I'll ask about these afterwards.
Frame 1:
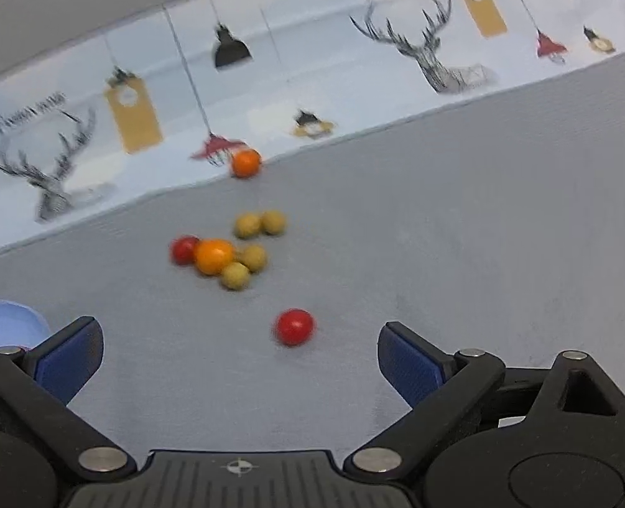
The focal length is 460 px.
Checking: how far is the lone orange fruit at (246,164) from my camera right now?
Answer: 552 mm
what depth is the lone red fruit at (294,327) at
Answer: 375 mm
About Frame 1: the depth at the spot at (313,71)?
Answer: 665 mm
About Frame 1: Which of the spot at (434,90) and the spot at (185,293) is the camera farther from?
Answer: The spot at (434,90)
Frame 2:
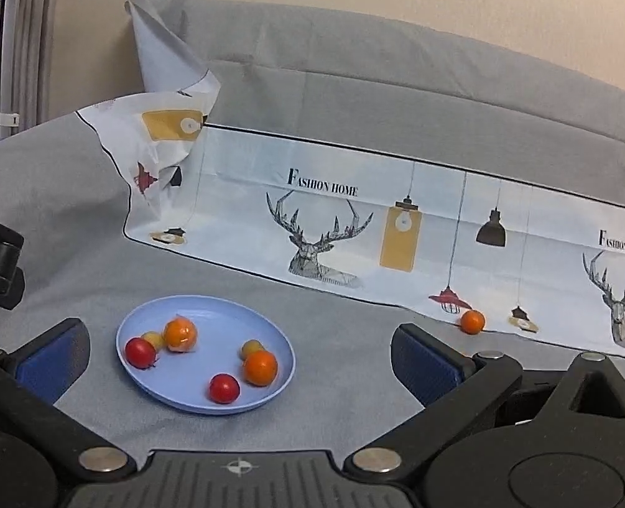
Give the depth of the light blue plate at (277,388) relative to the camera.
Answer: 476 mm
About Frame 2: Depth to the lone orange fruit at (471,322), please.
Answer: 666 mm
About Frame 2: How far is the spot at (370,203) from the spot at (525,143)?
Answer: 313 mm
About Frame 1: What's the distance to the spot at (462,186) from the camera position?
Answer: 499 mm
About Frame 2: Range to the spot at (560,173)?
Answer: 771 mm
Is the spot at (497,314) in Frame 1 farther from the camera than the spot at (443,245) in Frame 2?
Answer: No
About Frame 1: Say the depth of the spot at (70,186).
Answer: 602 mm
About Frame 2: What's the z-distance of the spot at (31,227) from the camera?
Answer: 469 mm
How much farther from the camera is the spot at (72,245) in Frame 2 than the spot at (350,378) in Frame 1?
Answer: 212 mm
